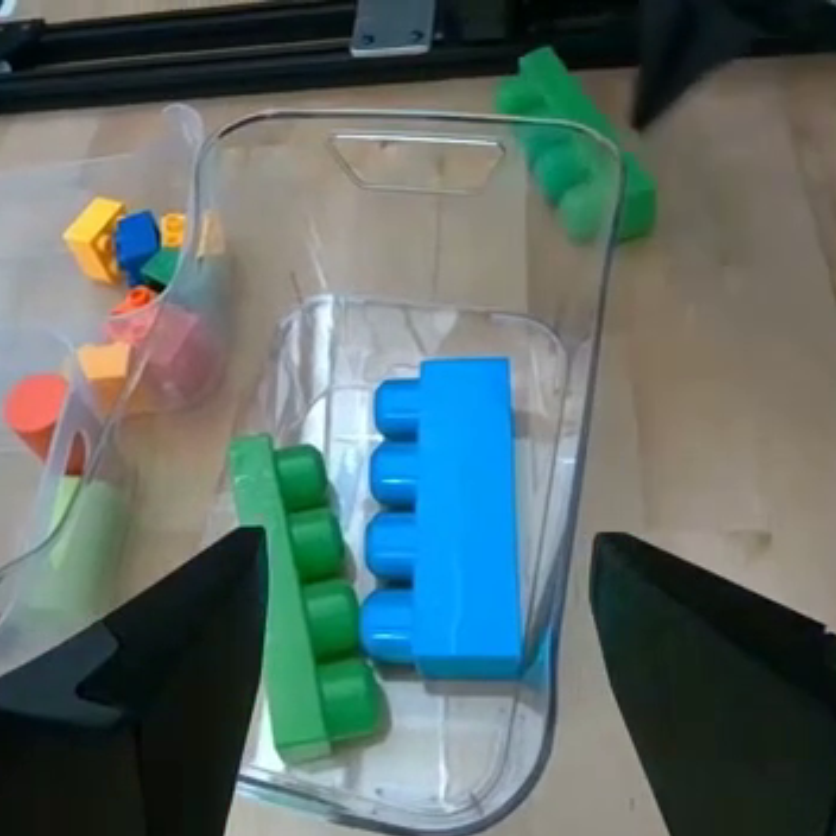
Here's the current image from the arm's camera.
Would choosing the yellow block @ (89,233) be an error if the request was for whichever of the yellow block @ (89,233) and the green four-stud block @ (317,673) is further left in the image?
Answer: No.
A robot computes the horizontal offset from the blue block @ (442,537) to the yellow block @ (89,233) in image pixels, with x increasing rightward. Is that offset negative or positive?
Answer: Negative.
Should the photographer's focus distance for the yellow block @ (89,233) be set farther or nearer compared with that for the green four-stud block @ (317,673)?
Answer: Farther.
